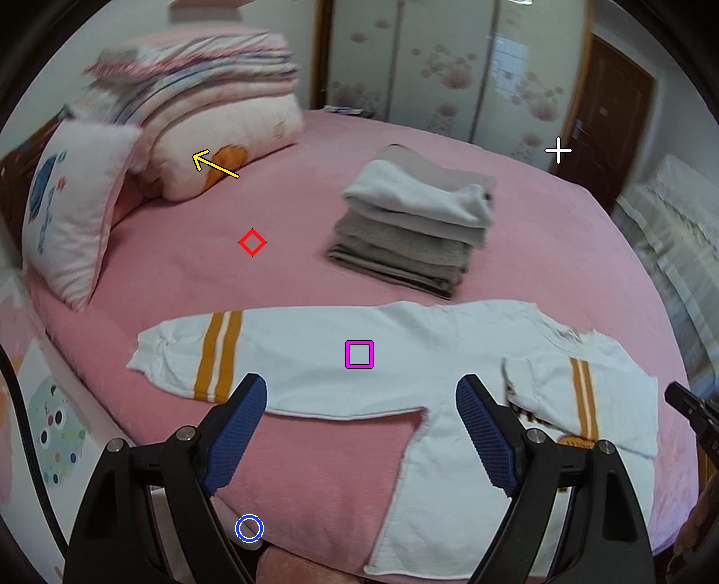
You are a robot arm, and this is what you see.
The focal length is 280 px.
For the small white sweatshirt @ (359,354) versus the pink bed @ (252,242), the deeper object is the pink bed.
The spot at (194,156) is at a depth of 0.525m.
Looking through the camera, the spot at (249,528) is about 0.196m away.
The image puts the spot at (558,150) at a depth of 1.489m.
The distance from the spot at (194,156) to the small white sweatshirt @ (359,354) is 0.622m.
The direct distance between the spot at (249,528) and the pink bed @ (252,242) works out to 0.458m.
